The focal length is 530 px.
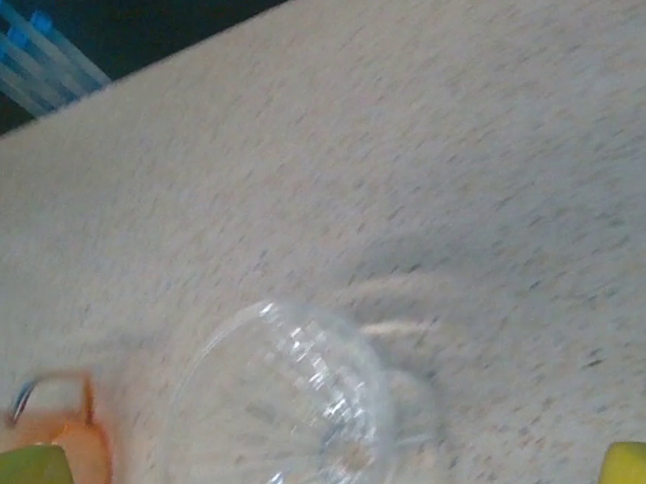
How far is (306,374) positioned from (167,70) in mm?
376

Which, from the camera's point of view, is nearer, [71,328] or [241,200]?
[241,200]

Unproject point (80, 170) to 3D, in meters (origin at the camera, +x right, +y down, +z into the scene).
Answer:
(-0.239, -0.070, 0.529)

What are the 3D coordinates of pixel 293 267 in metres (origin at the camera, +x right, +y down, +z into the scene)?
(-0.019, 0.016, 0.338)

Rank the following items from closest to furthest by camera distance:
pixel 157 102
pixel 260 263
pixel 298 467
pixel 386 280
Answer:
pixel 298 467 < pixel 386 280 < pixel 260 263 < pixel 157 102

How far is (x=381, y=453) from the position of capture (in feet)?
0.836

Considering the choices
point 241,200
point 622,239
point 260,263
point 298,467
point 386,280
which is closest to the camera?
point 622,239

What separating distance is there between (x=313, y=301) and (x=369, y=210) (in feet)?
0.215

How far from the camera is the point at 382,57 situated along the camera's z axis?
1.265ft

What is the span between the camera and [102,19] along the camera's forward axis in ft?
1.679

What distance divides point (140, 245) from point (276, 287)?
0.149m

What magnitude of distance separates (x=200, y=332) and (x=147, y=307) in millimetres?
61

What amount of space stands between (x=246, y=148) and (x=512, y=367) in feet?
0.850

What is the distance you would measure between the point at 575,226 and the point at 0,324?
0.476 meters

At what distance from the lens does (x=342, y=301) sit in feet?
1.010

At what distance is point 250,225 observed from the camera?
374 millimetres

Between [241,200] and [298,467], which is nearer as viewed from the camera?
[298,467]

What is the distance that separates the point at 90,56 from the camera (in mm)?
551

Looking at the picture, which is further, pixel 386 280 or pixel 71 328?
pixel 71 328

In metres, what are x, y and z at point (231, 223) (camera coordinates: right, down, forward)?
(-0.065, -0.013, 0.385)

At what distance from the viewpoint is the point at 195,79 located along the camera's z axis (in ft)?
1.635

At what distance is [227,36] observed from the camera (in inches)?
19.83

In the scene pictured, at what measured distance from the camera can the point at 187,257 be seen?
391mm
